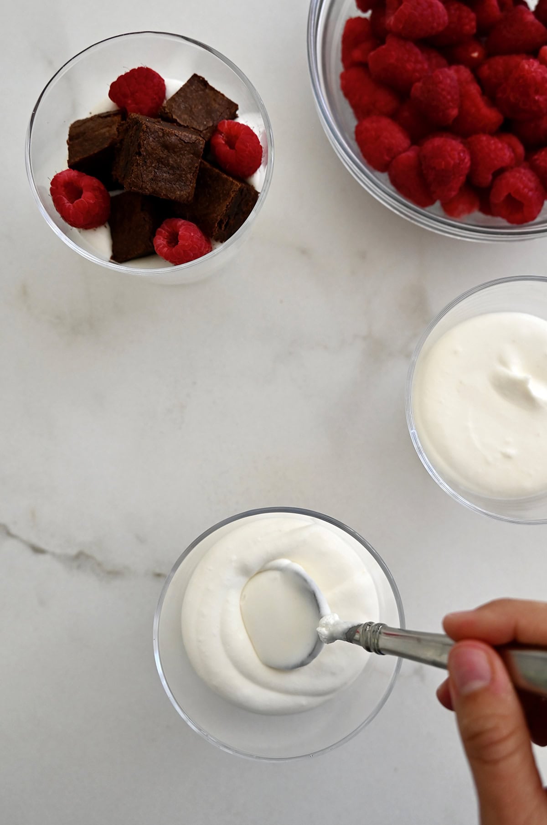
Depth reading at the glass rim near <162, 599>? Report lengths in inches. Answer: Its depth is about 13.2 inches.
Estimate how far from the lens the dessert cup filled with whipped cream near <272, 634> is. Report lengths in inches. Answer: About 12.7 inches from the camera.
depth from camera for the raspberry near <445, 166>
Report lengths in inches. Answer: Depth: 13.0 inches.
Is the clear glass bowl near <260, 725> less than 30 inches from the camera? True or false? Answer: true
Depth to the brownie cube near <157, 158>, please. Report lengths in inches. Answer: That's 13.0 inches.
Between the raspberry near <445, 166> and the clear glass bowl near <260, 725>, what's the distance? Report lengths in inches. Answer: The distance is about 8.4 inches.
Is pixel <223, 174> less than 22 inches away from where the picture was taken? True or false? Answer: true
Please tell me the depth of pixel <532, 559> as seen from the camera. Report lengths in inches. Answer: Pixel <532, 559> sits about 14.6 inches away.
